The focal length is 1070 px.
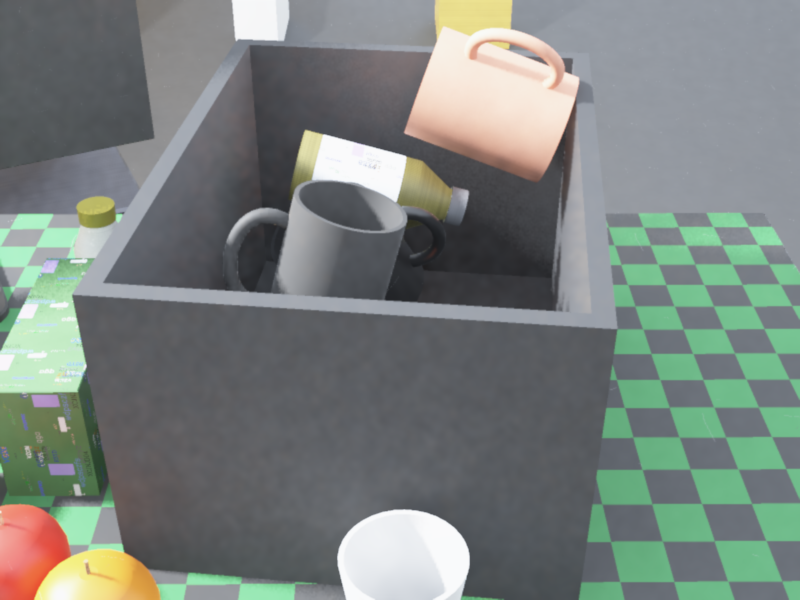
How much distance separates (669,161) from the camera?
323.5 cm

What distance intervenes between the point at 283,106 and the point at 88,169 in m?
1.349

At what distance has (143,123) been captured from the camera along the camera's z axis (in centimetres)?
100.2

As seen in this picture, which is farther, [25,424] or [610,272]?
[25,424]

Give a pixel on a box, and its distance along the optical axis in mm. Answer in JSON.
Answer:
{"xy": [49, 394], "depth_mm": 723}

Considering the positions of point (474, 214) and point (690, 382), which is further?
point (474, 214)

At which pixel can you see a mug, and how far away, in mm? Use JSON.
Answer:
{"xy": [494, 101], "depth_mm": 808}

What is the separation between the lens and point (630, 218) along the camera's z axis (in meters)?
1.113

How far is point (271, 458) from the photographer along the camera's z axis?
65.1 cm

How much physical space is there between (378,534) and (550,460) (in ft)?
0.374

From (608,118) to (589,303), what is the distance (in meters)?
3.005

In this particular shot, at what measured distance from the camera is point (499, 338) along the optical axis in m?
0.583

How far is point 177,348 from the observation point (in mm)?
611

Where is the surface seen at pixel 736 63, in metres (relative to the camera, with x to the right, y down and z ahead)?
(1.217, -0.855, 3.886)

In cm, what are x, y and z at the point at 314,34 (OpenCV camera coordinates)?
(-32.8, -101.7, 411.9)

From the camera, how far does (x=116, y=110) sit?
98.3 cm

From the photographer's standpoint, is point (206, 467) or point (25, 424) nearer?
point (206, 467)

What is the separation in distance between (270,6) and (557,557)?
11.043ft

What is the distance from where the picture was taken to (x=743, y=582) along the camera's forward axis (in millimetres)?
711
